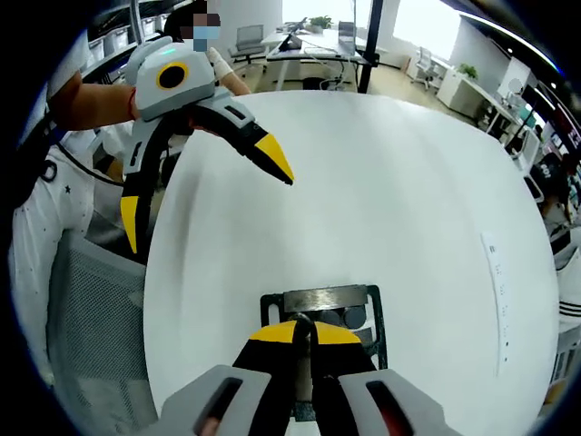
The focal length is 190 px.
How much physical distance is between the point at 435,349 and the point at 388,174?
0.286m

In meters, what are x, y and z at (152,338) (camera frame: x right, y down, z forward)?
(-0.205, 0.151, 0.178)

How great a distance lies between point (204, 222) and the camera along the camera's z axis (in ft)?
0.839

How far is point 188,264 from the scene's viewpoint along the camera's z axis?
228 millimetres

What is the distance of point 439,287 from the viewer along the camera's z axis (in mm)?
212

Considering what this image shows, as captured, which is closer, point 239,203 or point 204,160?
point 239,203

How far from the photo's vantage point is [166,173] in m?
0.674

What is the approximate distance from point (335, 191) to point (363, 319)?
19.0cm

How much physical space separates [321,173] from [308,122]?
0.498 feet

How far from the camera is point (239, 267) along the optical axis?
22.8 centimetres

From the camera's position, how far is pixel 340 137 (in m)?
0.337

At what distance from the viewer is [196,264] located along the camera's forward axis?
22.8cm

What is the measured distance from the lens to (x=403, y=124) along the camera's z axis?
14.88 inches

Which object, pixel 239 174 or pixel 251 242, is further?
pixel 239 174

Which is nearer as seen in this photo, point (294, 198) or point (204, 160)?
point (294, 198)

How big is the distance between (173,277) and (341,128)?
400mm

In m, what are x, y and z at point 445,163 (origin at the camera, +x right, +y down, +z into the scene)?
(0.331, -0.152, 0.325)

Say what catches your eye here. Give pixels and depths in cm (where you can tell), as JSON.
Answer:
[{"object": "vise", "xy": [319, 298], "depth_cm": 16.9}, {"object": "small dark rubber stopper", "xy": [301, 324]}]
